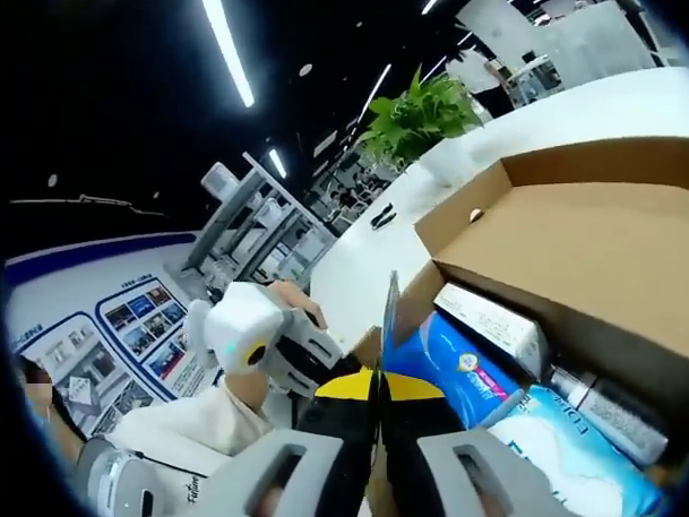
Question: Distance between the point at (204,146) and the open shoe box near (554,233) please
Answer: 3.17 m

Question: How far would I have to move to get from the point at (303,242) to the point at (312,259) in a straight line?
Answer: 0.20 m

Question: closest to cam between the open shoe box near (554,233) and the point at (270,146)?
Answer: the open shoe box near (554,233)

Question: Compute the depth of the point at (190,388) in camera coordinates.
Answer: 1.25 m

